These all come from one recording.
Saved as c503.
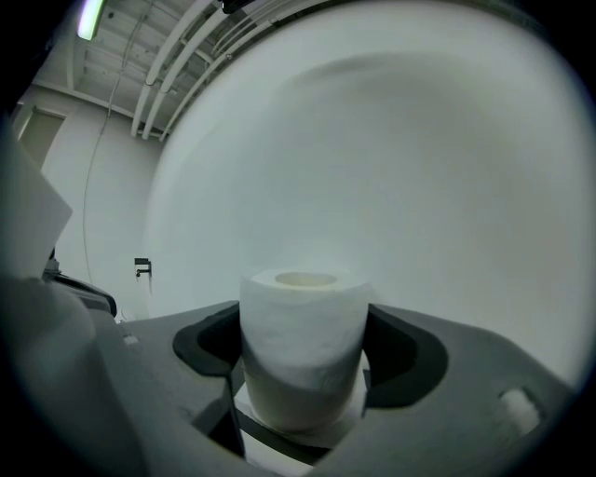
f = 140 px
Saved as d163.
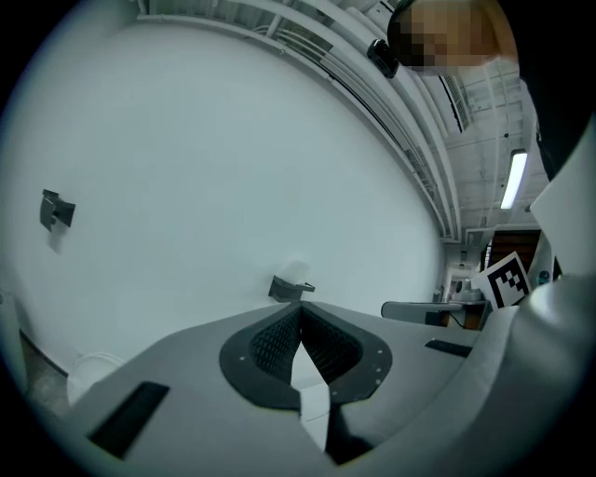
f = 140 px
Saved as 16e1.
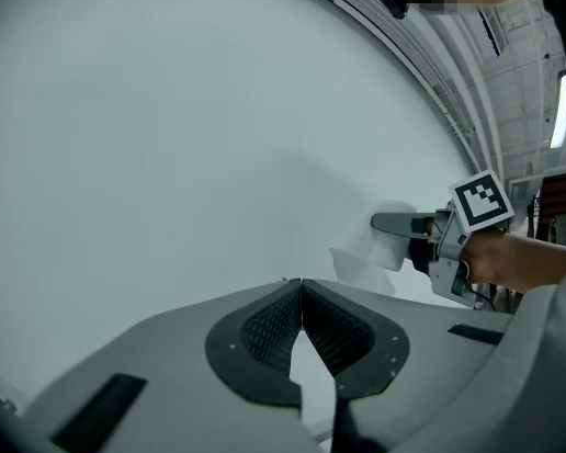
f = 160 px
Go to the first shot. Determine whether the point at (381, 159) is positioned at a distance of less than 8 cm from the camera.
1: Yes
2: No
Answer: 2
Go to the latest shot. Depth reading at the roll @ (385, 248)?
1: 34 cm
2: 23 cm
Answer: 2
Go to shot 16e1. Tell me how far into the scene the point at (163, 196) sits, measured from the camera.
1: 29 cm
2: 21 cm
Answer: 1
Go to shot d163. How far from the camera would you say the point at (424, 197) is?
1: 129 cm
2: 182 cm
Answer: 2
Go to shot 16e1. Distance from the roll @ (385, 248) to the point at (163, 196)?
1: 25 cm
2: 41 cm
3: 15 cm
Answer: 2
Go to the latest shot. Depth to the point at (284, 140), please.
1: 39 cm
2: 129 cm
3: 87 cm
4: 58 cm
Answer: 1
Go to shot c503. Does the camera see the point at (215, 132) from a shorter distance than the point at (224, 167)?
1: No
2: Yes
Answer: 1
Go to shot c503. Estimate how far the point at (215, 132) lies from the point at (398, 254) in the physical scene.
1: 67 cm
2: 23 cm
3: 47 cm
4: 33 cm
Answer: 3
